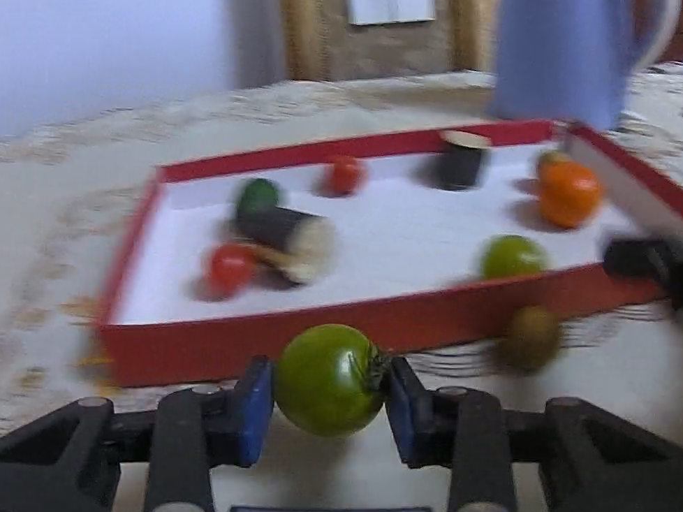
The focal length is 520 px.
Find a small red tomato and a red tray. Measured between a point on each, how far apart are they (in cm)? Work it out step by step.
Small red tomato: pixel (231, 263), depth ≈ 25.9 cm
Red tray: pixel (421, 238), depth ≈ 30.5 cm
Gap across the image ≈ 10.4 cm
Depth gap = 30.5 − 25.9 = 4.6 cm
Straight-line distance = √(gap across the image² + depth gap²) = √(10.4² + 4.6²) = 11.4 cm
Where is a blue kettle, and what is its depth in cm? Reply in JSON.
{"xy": [568, 52], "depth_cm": 44.3}
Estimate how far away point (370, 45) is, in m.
0.97
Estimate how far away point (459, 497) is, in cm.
6.5
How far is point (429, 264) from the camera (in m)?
0.28
